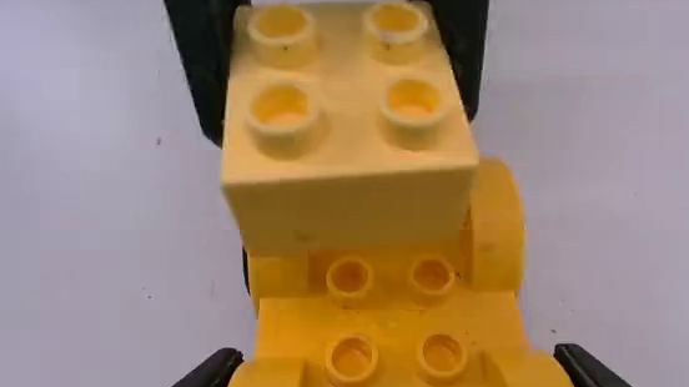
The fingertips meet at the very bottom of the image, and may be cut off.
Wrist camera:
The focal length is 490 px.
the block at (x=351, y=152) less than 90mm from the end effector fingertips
yes
